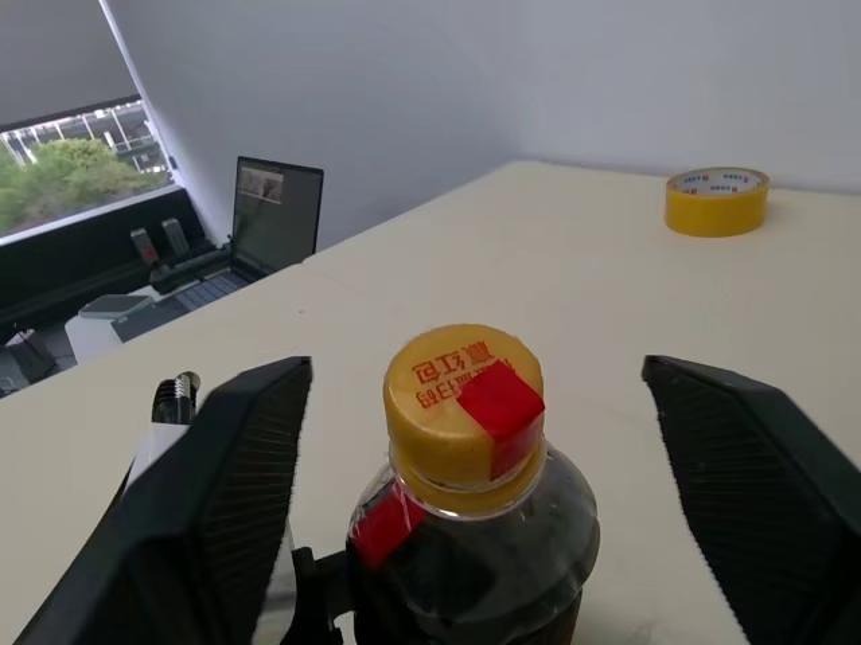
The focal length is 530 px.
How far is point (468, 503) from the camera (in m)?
0.105
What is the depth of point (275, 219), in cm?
92.7
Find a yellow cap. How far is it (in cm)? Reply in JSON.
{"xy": [444, 450], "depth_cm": 9.4}
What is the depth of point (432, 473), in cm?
10.0
